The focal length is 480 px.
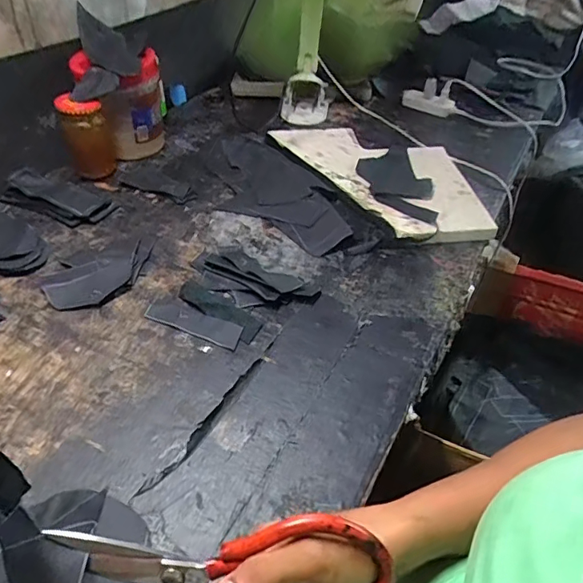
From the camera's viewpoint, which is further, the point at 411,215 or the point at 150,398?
the point at 411,215

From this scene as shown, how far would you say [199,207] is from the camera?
68.3 centimetres

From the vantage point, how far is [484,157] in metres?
0.83

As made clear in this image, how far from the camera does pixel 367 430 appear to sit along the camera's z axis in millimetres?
426

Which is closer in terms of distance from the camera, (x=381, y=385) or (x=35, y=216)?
(x=381, y=385)

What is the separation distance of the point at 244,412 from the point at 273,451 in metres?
0.05

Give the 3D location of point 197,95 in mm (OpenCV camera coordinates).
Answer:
(-184, -383, 937)

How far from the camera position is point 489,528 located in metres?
0.24

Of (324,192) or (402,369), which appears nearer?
(402,369)

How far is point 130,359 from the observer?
47.6 cm

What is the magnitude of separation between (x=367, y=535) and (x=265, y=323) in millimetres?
279

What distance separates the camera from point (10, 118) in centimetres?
68.9

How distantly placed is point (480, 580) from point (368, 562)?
0.228 feet

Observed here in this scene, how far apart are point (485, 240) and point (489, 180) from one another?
15.9 cm

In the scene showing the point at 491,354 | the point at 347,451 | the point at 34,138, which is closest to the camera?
the point at 347,451

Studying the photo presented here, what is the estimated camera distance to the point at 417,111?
35.10 inches

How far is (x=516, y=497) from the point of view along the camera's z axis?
0.24 m

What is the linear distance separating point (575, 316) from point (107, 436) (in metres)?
0.69

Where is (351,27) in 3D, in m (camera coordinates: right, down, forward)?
(0.121, -0.535, 0.969)

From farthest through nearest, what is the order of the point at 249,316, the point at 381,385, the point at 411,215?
1. the point at 411,215
2. the point at 249,316
3. the point at 381,385

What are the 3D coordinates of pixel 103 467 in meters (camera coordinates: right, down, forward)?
(-0.155, 0.145, 0.394)

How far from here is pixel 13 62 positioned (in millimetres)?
659

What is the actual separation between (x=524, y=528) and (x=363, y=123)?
76.4 centimetres
